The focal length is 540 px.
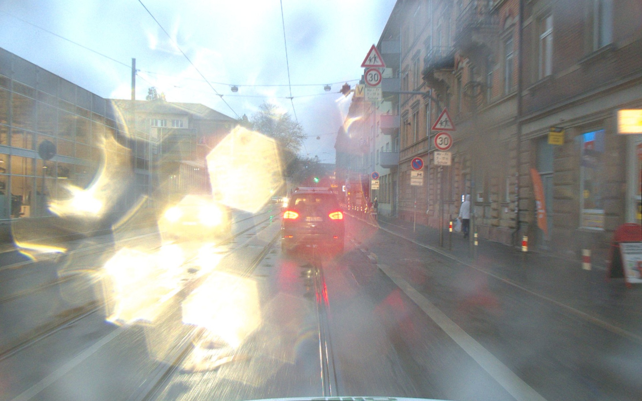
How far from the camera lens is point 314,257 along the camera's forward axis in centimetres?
1478

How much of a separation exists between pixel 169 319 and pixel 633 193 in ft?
34.1

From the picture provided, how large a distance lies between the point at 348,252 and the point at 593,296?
716cm

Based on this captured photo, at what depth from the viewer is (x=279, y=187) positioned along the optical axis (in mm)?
14725

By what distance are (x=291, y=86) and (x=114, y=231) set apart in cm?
960

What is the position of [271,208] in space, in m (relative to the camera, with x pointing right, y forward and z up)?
(-1.50, 14.65, -0.29)

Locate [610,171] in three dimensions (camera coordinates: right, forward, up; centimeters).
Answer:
(652, 1241, 57)

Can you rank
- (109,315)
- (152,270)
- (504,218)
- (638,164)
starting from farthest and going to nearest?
1. (504,218)
2. (638,164)
3. (152,270)
4. (109,315)

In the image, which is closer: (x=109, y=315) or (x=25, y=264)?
(x=109, y=315)

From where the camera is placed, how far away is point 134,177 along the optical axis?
127ft

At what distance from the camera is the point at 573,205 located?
14.2 meters

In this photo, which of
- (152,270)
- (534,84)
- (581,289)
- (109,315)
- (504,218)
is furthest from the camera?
(504,218)

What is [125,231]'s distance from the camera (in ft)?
75.5

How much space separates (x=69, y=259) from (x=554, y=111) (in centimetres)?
1319

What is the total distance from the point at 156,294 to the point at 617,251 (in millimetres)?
8288

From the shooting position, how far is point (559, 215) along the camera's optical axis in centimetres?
1496

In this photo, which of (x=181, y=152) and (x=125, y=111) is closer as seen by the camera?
(x=125, y=111)

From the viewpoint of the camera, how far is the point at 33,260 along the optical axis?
1218 cm

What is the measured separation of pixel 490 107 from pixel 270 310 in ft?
41.0

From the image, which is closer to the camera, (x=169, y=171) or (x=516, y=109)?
(x=516, y=109)

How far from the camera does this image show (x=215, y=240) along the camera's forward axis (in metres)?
20.0

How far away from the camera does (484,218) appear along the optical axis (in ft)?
70.7

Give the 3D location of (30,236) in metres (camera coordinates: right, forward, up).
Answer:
(-8.89, 16.23, -1.12)
